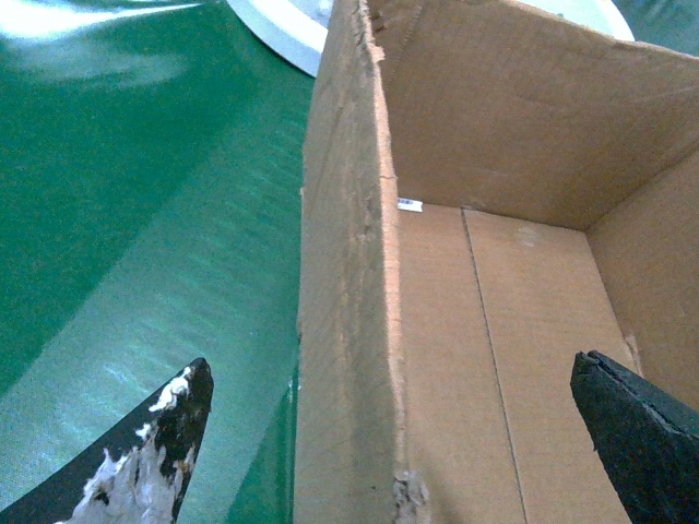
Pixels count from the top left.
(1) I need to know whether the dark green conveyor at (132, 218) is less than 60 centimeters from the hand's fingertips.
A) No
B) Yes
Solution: B)
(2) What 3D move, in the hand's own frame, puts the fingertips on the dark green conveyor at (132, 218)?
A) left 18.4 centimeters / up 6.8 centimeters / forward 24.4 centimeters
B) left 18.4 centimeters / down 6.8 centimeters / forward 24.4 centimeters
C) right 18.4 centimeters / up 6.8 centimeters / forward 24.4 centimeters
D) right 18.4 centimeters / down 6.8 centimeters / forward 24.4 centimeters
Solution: B)
